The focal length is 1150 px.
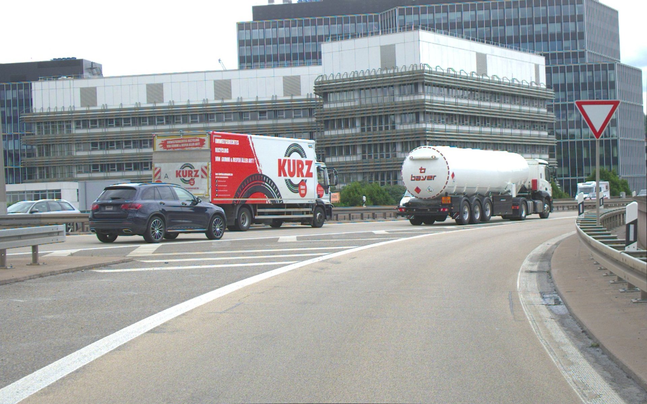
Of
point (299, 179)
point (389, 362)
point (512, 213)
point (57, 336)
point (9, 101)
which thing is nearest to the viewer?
point (389, 362)

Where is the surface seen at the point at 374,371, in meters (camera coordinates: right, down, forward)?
(0.44, 1.45, 9.70)

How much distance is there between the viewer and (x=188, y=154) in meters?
39.7

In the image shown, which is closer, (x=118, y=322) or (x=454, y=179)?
(x=118, y=322)

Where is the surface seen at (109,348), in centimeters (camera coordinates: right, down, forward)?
(-199, 141, 1083)

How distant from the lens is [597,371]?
32.1 ft

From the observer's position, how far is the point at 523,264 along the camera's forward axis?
22399mm

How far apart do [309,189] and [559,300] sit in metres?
30.1

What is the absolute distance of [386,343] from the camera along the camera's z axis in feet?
37.3

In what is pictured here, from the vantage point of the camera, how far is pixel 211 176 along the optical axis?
3979cm

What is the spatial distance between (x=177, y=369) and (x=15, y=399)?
1.72 meters

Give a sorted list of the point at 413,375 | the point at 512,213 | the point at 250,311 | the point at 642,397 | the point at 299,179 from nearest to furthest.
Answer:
the point at 642,397 → the point at 413,375 → the point at 250,311 → the point at 299,179 → the point at 512,213

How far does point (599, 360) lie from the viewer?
1039 cm

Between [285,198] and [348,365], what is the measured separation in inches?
1330

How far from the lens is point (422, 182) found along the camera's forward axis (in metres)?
48.1

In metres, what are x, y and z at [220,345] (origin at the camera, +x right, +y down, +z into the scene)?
(-0.97, 1.41, 11.04)

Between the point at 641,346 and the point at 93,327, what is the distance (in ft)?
18.8

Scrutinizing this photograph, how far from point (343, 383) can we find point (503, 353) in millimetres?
2344

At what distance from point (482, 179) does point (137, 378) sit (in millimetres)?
42198

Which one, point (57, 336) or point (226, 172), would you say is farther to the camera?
point (226, 172)

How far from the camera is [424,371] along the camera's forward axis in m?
9.77

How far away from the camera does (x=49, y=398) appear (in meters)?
8.35

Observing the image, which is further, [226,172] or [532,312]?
[226,172]
